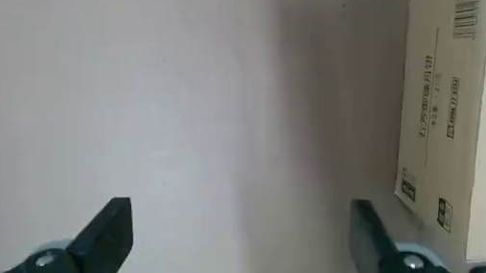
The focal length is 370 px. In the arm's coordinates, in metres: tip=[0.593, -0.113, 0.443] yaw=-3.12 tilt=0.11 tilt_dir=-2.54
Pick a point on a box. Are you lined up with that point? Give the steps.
Box: at (484, 155)
Spot straight below the gripper: (238, 97)
Error right in the picture ≈ 0.277 m
Error up in the picture ≈ -0.048 m
Picture right, in the arm's axes = (cos(yaw), sin(yaw)) = (cos(-3.12), sin(-3.12)) = (-1.000, -0.022)
Picture up, in the arm's axes = (-sin(yaw), cos(yaw)) = (0.022, -1.000)
Move = error right × picture right + error up × picture up = 0.277 × (-1.000, -0.022) + (-0.048) × (0.022, -1.000) = (-0.278, 0.042) m
New position = tip + move = (0.593, -0.113) + (-0.278, 0.042) = (0.315, -0.071) m
Length of the move = √((-0.278)² + 0.042²) = 0.281 m
Lined up (within 0.02 m)? 0.281 ≥ 0.02, so no
